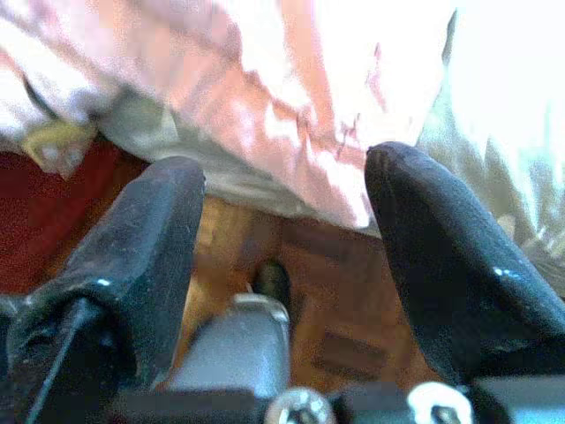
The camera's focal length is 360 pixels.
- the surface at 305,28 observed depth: 0.204m.
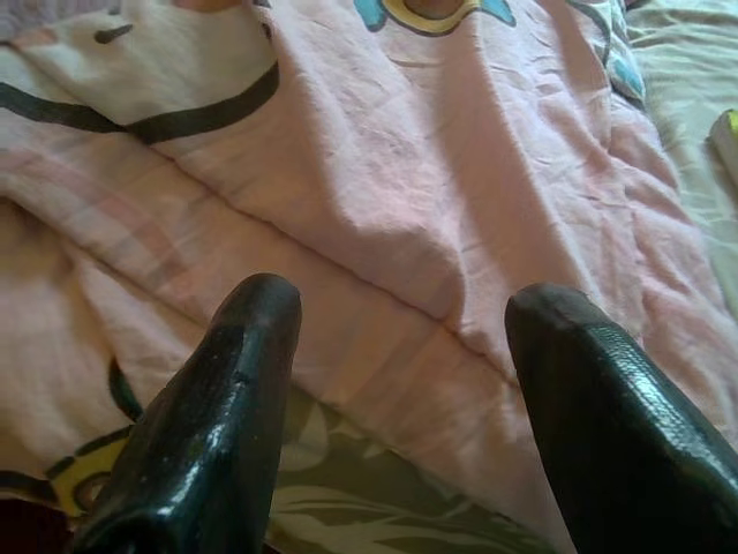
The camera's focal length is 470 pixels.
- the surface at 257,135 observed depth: 0.192m.
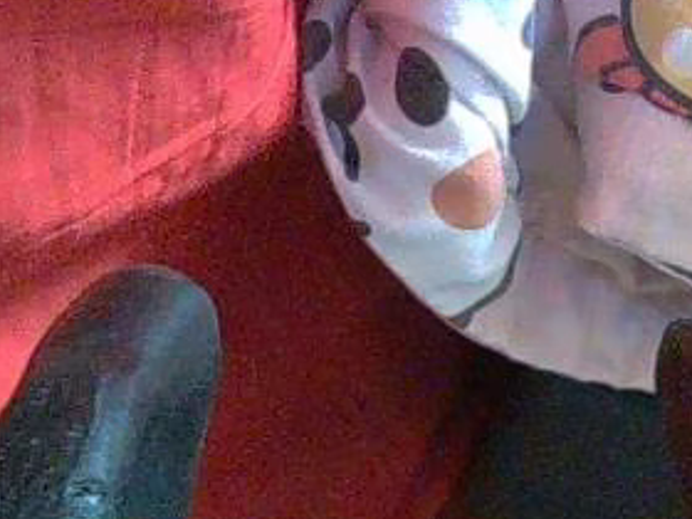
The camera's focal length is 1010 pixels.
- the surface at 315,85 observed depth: 0.298m.
